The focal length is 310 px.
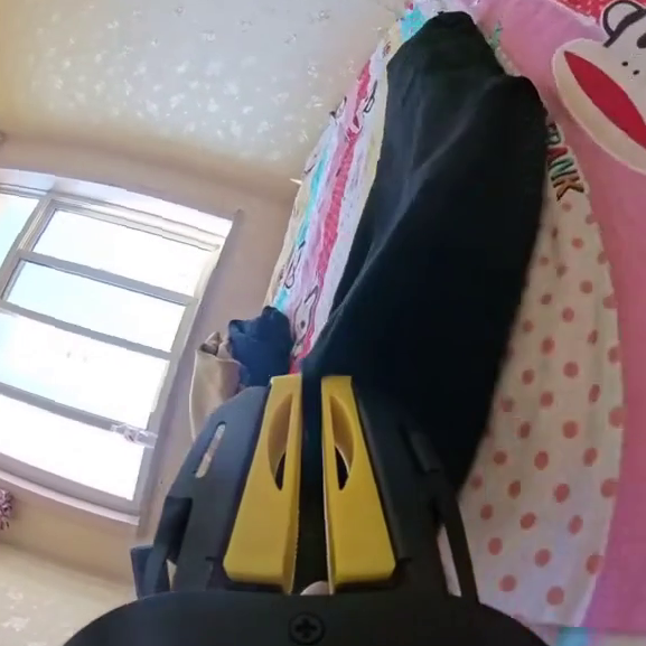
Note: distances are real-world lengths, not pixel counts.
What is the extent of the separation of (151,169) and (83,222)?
1.985 ft

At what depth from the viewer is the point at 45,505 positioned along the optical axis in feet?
3.40

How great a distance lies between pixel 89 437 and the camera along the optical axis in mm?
1395

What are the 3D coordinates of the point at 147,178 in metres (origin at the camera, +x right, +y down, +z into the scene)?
(-1.136, -1.013, 1.816)

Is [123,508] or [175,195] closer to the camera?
[123,508]

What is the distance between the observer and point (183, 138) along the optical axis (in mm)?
1700

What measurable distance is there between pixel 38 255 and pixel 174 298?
1045mm

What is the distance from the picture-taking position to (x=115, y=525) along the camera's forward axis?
1167 mm

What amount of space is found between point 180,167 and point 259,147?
0.60 m

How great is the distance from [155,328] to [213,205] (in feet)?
2.85

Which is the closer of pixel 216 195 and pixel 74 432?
pixel 74 432

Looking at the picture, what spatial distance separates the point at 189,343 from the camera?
5.308ft

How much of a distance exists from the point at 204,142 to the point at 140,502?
6.938 ft

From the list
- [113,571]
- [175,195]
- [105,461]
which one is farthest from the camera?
[175,195]

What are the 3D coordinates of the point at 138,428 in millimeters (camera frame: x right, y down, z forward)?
(-1034, 550, 1485)

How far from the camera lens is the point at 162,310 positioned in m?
1.82

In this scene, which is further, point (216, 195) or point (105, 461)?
point (216, 195)

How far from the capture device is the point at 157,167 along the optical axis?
186.7 centimetres

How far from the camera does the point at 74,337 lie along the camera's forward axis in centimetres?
153.7

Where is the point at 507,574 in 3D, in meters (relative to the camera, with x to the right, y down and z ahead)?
(0.098, 0.120, 0.108)

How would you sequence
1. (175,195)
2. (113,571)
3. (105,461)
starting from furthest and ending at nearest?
1. (175,195)
2. (105,461)
3. (113,571)

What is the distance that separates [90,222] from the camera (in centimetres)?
181.2

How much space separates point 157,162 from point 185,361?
1416mm
